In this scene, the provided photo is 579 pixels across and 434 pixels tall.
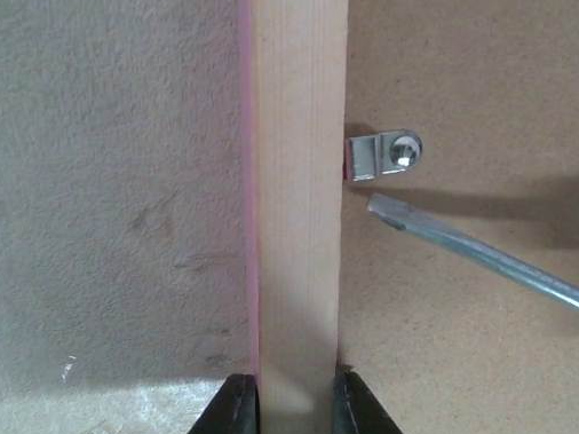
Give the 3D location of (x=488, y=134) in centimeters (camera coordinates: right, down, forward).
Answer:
(3.9, -1.6, 8.8)

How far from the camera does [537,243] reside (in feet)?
0.32

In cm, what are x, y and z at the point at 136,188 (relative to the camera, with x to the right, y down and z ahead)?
(-3.0, -0.6, 8.7)

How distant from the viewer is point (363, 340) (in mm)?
97

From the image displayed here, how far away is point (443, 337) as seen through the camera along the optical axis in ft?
0.32

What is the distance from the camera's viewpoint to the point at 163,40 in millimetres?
82

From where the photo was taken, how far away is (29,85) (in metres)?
0.08

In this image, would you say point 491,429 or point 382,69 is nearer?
point 382,69

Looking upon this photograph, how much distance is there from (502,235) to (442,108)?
0.03 meters

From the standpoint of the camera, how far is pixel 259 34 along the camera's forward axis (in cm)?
6.8

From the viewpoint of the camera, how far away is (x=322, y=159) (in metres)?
0.07

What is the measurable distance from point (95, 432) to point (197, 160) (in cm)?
6.6

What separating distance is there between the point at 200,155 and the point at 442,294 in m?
0.06

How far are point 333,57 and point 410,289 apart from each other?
51 millimetres

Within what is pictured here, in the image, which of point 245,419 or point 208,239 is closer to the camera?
point 245,419

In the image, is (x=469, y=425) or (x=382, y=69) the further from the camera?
(x=469, y=425)

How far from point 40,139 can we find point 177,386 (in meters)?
0.06

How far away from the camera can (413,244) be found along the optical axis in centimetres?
9.2

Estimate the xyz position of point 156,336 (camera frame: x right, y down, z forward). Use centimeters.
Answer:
(-2.9, 2.6, 9.6)

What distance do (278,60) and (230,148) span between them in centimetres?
2.5

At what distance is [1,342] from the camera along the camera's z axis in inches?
3.54
